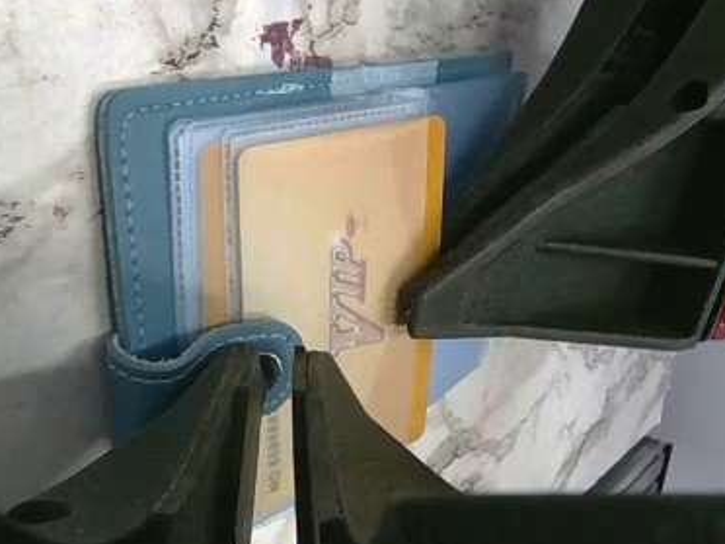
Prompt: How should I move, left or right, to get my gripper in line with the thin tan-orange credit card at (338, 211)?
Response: Right

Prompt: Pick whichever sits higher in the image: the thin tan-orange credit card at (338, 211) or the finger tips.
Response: The thin tan-orange credit card at (338, 211)

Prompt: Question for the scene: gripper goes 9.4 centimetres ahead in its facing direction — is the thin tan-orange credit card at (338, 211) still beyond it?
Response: No

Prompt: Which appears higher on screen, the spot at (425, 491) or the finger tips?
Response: The finger tips

